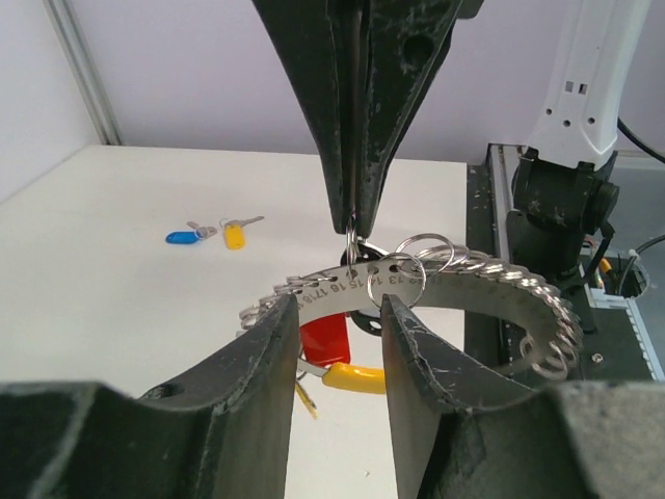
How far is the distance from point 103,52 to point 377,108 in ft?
2.832

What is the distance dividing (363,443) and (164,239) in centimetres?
38.9

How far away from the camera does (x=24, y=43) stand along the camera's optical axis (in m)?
0.718

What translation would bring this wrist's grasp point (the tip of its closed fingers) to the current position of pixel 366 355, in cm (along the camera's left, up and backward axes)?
(-3.0, -8.2, -27.6)

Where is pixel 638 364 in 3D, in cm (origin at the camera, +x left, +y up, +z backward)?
(-27.0, -10.1, -38.3)

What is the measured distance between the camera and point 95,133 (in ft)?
2.895

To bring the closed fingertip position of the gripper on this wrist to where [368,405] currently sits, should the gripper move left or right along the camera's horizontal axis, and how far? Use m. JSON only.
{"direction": "right", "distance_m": 0.029}

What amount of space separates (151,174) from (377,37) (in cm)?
72.8

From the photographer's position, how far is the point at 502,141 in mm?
740

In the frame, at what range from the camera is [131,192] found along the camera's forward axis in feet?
2.326

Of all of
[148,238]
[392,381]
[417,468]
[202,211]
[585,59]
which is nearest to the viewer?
[417,468]

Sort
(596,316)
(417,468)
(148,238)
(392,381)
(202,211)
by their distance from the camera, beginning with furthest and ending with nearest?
(202,211) → (148,238) → (596,316) → (392,381) → (417,468)

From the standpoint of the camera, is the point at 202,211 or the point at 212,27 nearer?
the point at 202,211

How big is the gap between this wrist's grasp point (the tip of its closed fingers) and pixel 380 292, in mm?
26

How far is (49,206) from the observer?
0.693 meters

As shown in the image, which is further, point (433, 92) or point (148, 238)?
point (433, 92)

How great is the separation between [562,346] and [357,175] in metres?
0.114

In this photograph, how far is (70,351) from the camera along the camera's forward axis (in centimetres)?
45.5

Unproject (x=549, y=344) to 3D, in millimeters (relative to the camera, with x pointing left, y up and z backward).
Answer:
(-90, -40, -183)

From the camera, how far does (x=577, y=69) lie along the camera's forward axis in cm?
34.4

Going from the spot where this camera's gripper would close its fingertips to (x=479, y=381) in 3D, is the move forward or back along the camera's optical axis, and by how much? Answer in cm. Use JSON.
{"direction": "back", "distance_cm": 7.3}

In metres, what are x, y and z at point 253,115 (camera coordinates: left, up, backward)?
(0.143, 0.241, -0.815)

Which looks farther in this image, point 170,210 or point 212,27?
point 212,27

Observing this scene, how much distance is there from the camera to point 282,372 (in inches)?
4.07

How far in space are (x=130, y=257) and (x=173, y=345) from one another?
181 mm

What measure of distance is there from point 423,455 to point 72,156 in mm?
929

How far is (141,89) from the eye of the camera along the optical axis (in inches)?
32.88
